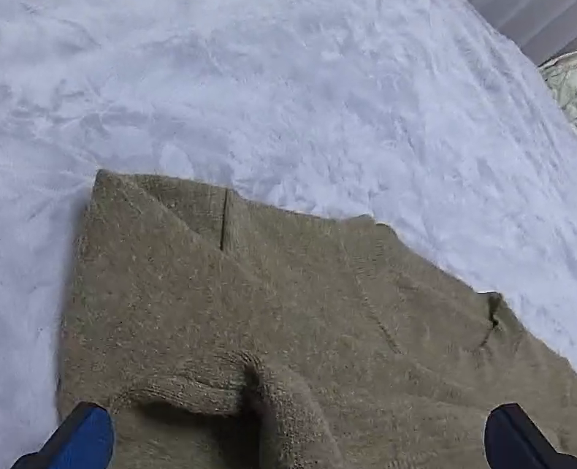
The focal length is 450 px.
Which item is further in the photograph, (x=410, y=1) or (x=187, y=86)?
(x=410, y=1)

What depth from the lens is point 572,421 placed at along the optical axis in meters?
0.298

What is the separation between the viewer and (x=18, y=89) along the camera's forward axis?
0.647ft

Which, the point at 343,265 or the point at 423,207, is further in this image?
the point at 423,207

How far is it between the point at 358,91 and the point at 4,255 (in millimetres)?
313

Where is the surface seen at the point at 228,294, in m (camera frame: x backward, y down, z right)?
(-0.184, 0.025, -0.025)

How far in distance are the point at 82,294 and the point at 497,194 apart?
0.431 metres

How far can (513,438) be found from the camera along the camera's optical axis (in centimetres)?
8.7

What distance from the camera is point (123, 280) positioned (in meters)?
0.159

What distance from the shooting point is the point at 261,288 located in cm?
19.7

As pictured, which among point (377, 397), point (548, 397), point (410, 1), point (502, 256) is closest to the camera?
point (377, 397)

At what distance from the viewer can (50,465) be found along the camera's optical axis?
74 millimetres

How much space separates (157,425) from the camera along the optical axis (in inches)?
5.56

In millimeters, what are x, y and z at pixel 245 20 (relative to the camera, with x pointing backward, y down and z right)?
(-344, -179, -36)

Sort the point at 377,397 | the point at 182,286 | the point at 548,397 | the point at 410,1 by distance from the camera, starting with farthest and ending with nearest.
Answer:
the point at 410,1 → the point at 548,397 → the point at 377,397 → the point at 182,286

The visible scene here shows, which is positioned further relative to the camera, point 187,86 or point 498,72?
point 498,72

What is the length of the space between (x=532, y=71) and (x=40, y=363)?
145.5 centimetres

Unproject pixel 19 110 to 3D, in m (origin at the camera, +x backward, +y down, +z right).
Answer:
(-0.190, -0.065, -0.134)

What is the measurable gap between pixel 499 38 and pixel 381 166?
3.583 ft

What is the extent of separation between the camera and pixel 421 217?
1.089 ft

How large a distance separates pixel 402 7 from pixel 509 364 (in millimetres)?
602

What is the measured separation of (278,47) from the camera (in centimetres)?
34.4

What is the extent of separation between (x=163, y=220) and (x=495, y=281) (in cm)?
29.5
